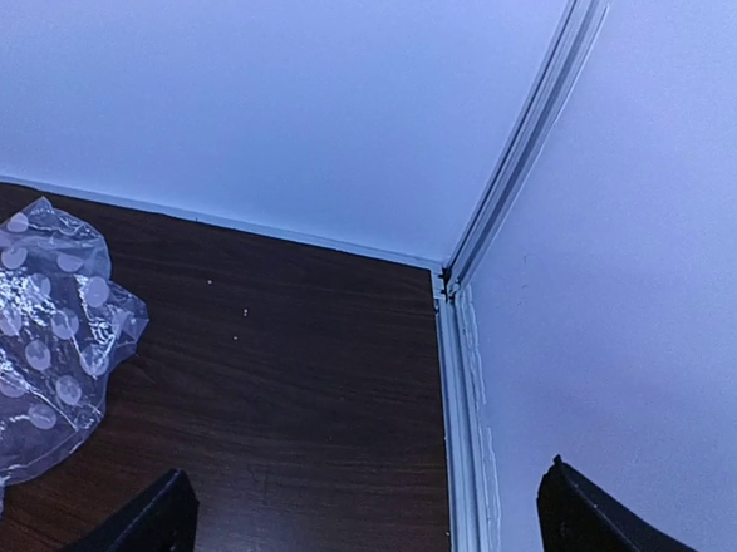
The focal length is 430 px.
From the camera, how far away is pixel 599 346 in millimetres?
294

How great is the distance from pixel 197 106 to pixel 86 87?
0.162 meters

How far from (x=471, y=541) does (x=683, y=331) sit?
25.4 cm

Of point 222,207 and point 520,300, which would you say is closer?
point 520,300

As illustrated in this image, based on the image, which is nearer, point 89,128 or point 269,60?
point 269,60

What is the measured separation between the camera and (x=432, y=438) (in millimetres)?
392

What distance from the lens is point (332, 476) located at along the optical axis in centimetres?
34.2

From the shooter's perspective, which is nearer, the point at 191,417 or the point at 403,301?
the point at 191,417

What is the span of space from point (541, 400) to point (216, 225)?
433 millimetres

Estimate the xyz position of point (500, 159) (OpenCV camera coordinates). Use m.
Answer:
(0.160, -0.140, 0.487)

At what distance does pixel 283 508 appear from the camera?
0.310 metres

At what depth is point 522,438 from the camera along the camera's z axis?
1.179 feet

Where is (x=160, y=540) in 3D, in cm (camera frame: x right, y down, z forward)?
(-4.6, 6.0, 7.5)

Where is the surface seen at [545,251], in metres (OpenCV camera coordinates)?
(0.177, -0.024, 0.402)

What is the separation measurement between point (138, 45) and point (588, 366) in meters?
0.562

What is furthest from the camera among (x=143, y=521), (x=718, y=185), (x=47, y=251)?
(x=47, y=251)

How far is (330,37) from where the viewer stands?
1.310 ft

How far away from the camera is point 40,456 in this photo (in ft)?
0.847

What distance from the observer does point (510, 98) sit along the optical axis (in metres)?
0.437

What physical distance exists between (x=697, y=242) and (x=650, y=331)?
68 millimetres

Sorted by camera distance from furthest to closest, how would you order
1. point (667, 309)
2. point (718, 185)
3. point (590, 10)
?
point (590, 10) > point (667, 309) > point (718, 185)

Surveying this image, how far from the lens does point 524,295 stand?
426 millimetres

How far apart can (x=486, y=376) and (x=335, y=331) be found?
177mm
